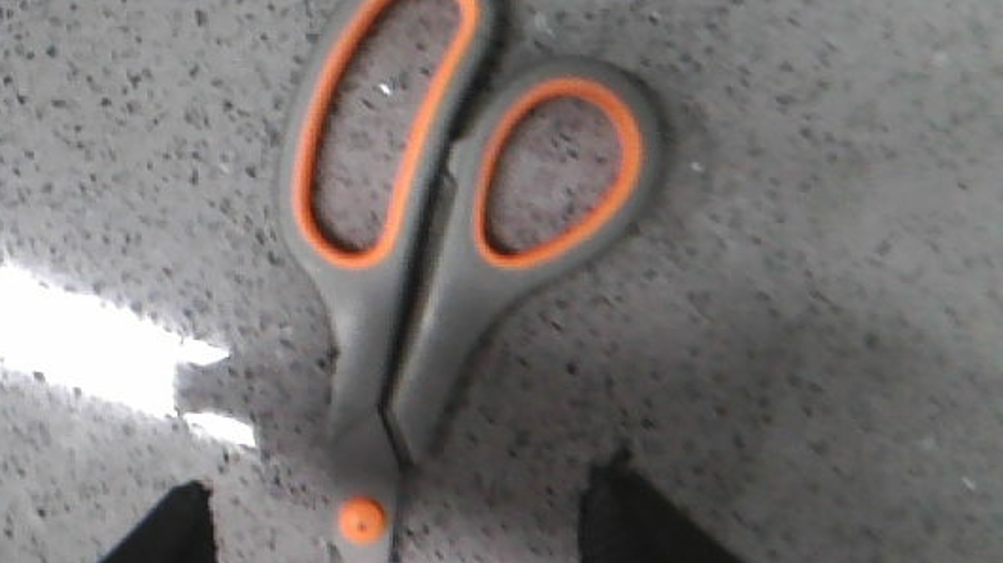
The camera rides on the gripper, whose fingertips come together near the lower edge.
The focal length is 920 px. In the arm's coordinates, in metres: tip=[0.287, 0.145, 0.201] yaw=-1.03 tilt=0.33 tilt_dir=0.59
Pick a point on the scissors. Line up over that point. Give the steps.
Scissors: pixel (412, 299)
Going straight down, the gripper lands at: (413, 430)
Error right in the picture ≈ 0.001 m
Error up in the picture ≈ 0.029 m
Picture right, in the arm's axes = (cos(yaw), sin(yaw)) = (cos(-1.03), sin(-1.03)) = (0.515, -0.857)
Picture up, in the arm's axes = (-sin(yaw), cos(yaw)) = (0.857, 0.515)
Move = error right * picture right + error up * picture up = 0.001 * (0.515, -0.857) + 0.029 * (0.857, 0.515) = (0.025, 0.014) m
Goal = tip + move = (0.287, 0.145) + (0.025, 0.014) = (0.312, 0.159) m
Length of the move = sqrt(0.025^2 + 0.014^2) = 0.029 m
Lined up to begin with (within 0.02 m)? 0.029 >= 0.02, so no
